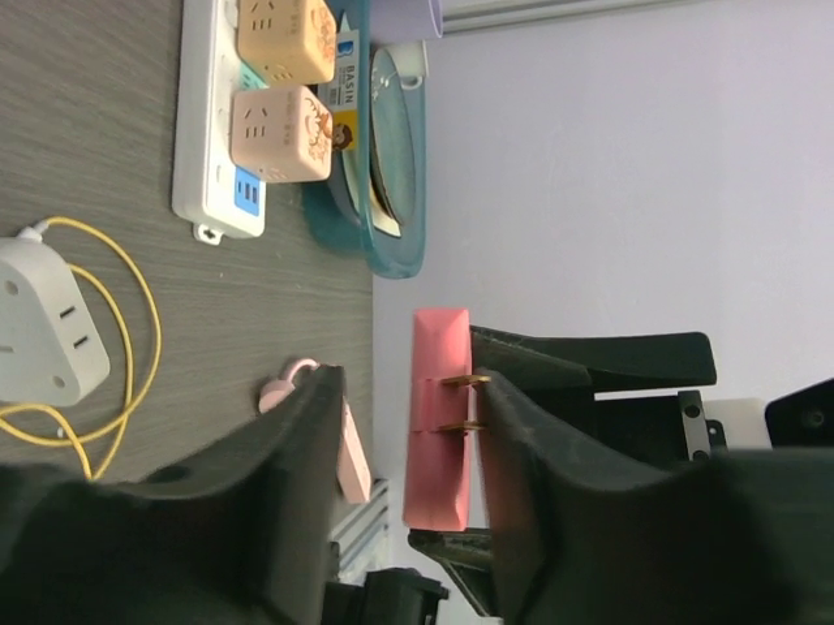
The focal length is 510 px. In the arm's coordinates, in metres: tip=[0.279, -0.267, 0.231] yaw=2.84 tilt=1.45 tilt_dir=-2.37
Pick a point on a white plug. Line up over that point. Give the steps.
White plug: pixel (54, 354)
Going straight down, the gripper lands at: (406, 377)
Offset right in the picture ≈ 0.003 m
Offset up in the picture ≈ 0.010 m
Picture right, in the arm's axes = (cos(yaw), sin(yaw)) = (cos(2.84), sin(2.84)) = (-0.955, 0.297)
Picture up, in the arm's axes = (-sin(yaw), cos(yaw)) = (-0.297, -0.955)
Move = offset right * picture right + offset up * picture up = 0.003 * (-0.955, 0.297) + 0.010 * (-0.297, -0.955) = (-0.006, -0.009) m
Target = tip + move = (0.279, -0.267) + (-0.006, -0.009) = (0.273, -0.276) m
Length of the move = sqrt((-0.006)^2 + (-0.009)^2) = 0.011 m
Already lined up (within 0.02 m)? 0.011 < 0.02, so yes
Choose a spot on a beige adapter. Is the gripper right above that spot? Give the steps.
Beige adapter: pixel (284, 38)
Going straight down, the gripper lands at: (406, 377)
Offset right in the picture ≈ 0.150 m, after correcting for the viewing angle (in raw pixels, the point is left of the landing spot)
Offset up in the picture ≈ 0.258 m
Picture right, in the arm's axes = (cos(yaw), sin(yaw)) = (cos(2.84), sin(2.84)) = (-0.955, 0.297)
Picture up, in the arm's axes = (-sin(yaw), cos(yaw)) = (-0.297, -0.955)
Move = offset right * picture right + offset up * picture up = 0.150 * (-0.955, 0.297) + 0.258 * (-0.297, -0.955) = (-0.220, -0.202) m
Target = tip + move = (0.279, -0.267) + (-0.220, -0.202) = (0.059, -0.469) m
Length of the move = sqrt((-0.220)^2 + (-0.202)^2) = 0.299 m
Lined up (within 0.02 m)? 0.299 >= 0.02, so no
